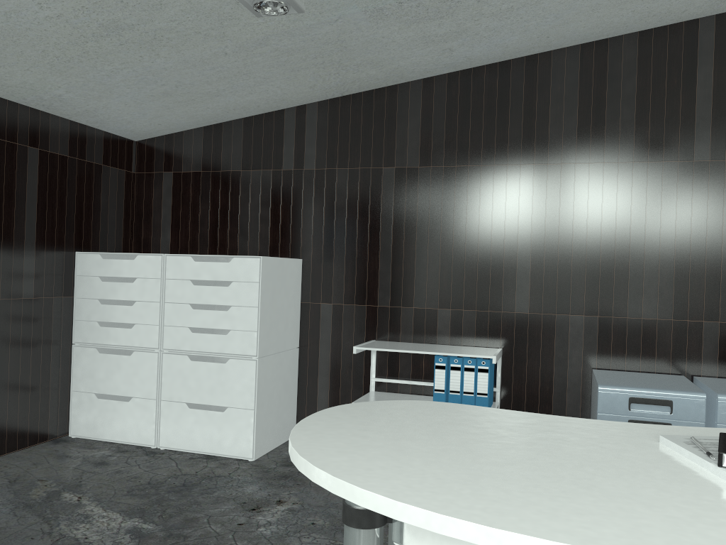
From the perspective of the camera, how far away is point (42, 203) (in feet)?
12.2

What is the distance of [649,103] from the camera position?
3535 millimetres

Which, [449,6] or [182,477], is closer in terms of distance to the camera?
[449,6]

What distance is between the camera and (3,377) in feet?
11.5

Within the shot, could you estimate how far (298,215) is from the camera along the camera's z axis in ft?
13.6

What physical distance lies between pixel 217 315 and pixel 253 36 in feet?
5.05

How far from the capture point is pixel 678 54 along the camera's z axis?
11.5ft

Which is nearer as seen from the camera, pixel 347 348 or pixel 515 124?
pixel 515 124

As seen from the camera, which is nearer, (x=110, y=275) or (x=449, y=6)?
(x=449, y=6)

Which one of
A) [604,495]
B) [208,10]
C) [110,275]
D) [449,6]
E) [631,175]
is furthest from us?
[110,275]

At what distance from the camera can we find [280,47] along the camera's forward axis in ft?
10.6

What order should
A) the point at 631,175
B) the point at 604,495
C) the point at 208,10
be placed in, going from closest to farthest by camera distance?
the point at 604,495 → the point at 208,10 → the point at 631,175

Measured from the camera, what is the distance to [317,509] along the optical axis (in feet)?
9.56

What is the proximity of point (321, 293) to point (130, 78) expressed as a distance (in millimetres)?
1688

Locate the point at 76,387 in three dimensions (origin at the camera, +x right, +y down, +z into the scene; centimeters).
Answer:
(-179, 72, 394)

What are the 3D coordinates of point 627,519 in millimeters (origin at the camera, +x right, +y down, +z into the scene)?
(397, 372, 946)

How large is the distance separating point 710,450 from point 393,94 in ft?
10.3

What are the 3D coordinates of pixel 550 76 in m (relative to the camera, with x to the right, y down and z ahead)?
(1.11, -1.16, 3.70)

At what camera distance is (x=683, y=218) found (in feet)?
11.3

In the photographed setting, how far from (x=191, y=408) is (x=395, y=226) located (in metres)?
1.77

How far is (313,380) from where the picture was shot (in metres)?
4.11

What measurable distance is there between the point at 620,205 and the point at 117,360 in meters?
3.11

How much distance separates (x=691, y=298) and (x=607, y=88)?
1271mm
